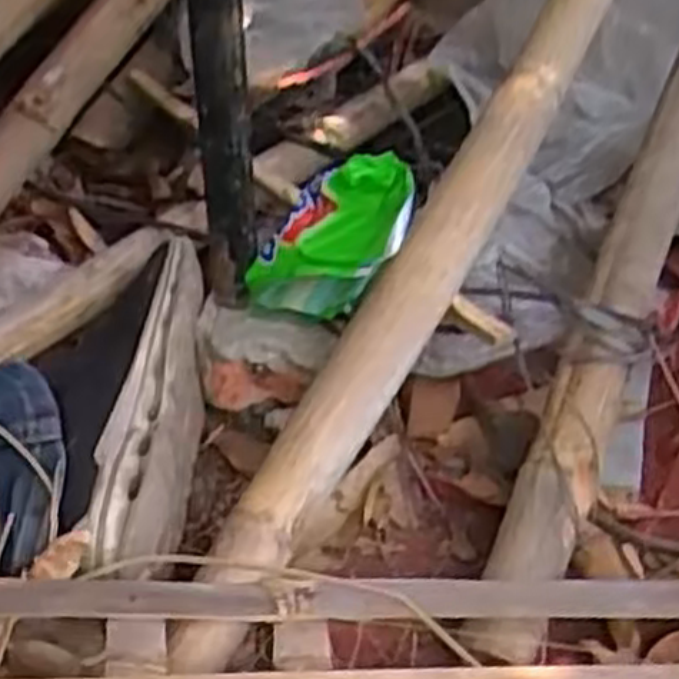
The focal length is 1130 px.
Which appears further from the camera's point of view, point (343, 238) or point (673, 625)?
point (343, 238)

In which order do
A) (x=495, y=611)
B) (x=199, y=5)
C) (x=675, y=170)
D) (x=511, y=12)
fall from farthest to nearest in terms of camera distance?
(x=511, y=12) → (x=675, y=170) → (x=199, y=5) → (x=495, y=611)

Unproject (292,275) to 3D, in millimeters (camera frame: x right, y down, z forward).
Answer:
(-32, -43, 763)

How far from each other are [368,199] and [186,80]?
0.374 m

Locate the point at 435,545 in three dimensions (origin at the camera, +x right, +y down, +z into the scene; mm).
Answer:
(63, 135, 742)

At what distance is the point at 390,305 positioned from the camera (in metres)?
0.697

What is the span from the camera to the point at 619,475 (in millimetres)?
812

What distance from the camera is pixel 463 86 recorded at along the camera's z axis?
109.3 cm

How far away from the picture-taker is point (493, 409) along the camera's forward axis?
0.818 m

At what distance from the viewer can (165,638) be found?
57.8cm

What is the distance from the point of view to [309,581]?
602mm

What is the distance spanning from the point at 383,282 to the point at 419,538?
172 mm

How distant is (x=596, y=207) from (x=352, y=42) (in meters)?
0.290

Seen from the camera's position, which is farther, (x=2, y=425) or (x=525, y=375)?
(x=525, y=375)

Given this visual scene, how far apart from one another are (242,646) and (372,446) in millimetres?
201

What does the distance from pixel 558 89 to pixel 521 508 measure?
298mm

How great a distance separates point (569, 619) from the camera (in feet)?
2.015

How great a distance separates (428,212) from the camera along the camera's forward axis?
75.0cm

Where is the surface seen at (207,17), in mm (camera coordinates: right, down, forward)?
(-79, -192, 685)

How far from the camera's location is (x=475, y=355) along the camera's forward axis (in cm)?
77.7

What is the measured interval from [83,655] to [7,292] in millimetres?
335

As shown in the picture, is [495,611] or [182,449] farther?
[182,449]

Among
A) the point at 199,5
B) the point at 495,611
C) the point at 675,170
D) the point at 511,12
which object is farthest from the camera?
the point at 511,12
